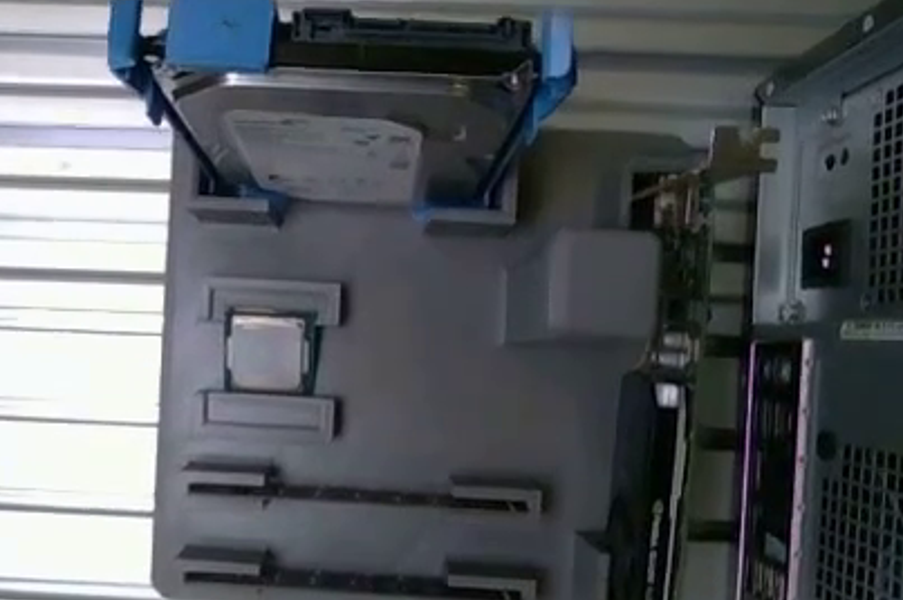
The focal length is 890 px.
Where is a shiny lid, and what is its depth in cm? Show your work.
Pixel: (270, 352)
Edges: (224, 351), (309, 355)
Span in pixels = √((309 − 224)² + (355 − 351)²) = 85 px
Physical span ≈ 3.5 cm
Depth = focal length × physical span / span in pixels = 890 × 3.5 / 85 = 36.6 cm
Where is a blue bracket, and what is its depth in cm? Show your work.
Pixel: (218, 27)
Edges: (170, 28), (273, 32)
Span in pixels = √((273 − 170)² + (32 − 28)²) = 103 px
Physical span ≈ 2.6 cm
Depth = focal length × physical span / span in pixels = 890 × 2.6 / 103 = 22.5 cm
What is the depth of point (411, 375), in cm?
37.1
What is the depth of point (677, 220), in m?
0.30
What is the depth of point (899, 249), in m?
0.29
